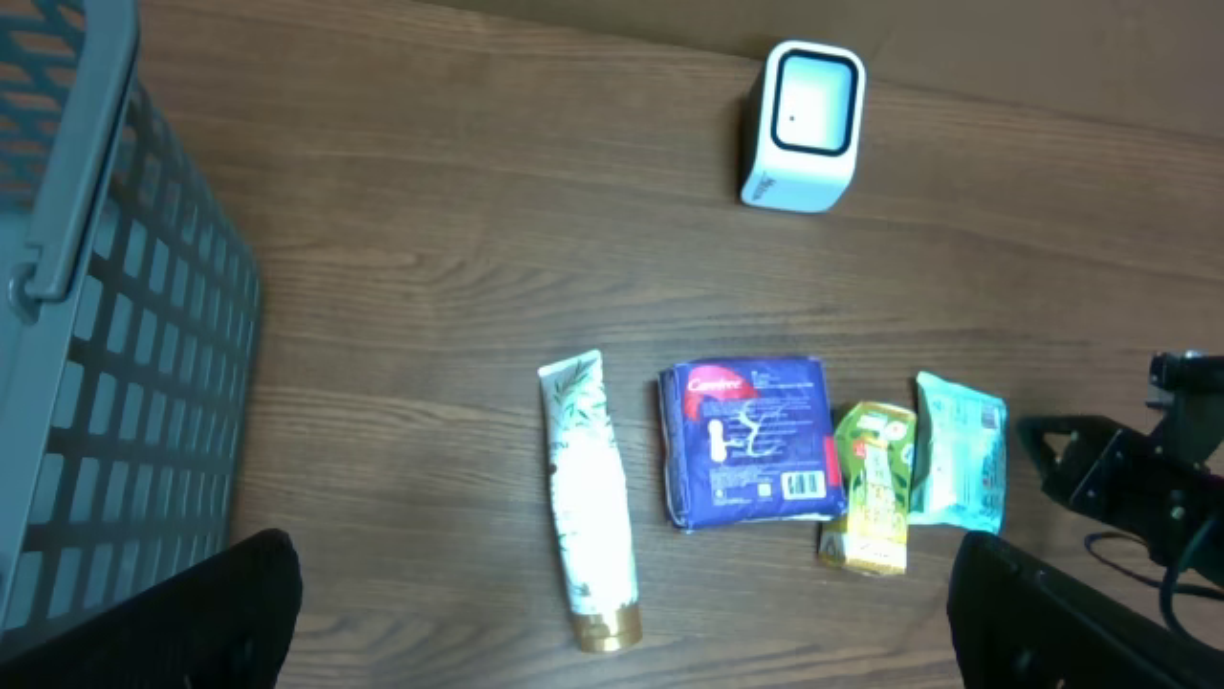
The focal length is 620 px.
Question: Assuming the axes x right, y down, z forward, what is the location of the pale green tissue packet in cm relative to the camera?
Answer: (28.5, 12.5, 51.2)

